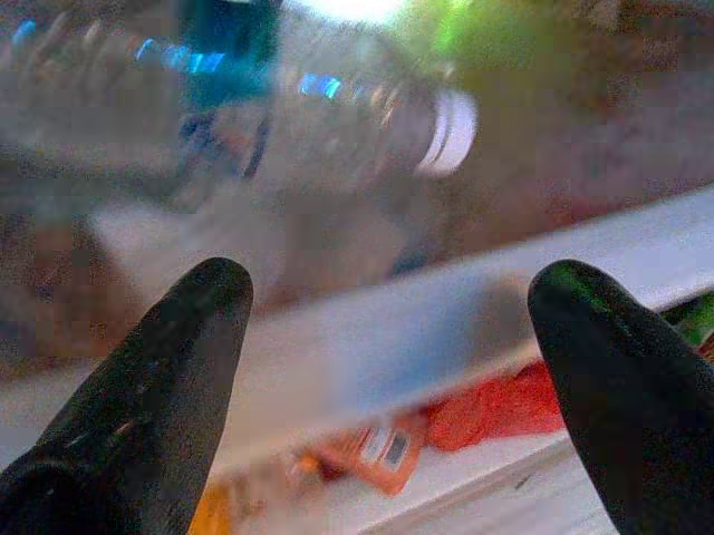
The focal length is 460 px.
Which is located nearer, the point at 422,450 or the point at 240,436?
the point at 240,436

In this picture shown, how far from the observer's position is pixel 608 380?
7.3cm

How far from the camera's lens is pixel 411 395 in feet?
0.346

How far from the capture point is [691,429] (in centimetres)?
5.8

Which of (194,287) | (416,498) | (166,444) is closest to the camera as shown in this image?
(166,444)

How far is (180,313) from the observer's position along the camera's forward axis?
2.92 inches

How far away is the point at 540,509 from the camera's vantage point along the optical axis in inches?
23.10

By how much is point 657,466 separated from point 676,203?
115mm

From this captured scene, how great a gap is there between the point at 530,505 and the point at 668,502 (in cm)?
62.5

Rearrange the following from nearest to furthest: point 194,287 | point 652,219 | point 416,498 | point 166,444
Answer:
point 166,444
point 194,287
point 652,219
point 416,498

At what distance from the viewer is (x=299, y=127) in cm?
12.7

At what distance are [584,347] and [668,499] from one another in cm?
2.6

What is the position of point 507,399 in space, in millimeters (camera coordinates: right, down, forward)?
(98, 90, 304)

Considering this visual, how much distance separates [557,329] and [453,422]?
0.796ft

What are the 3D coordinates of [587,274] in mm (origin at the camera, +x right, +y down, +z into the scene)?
(45, 2, 91)

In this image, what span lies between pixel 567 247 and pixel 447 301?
4.1cm

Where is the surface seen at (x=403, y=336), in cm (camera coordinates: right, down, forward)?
(1.1, 1.7, 11.2)

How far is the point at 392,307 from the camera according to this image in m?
0.115

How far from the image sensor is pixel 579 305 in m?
0.083

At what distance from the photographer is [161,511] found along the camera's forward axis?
0.203ft

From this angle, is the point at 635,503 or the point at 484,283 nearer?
the point at 635,503

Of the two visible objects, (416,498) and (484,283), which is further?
(416,498)

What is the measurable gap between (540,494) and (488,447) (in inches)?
13.97
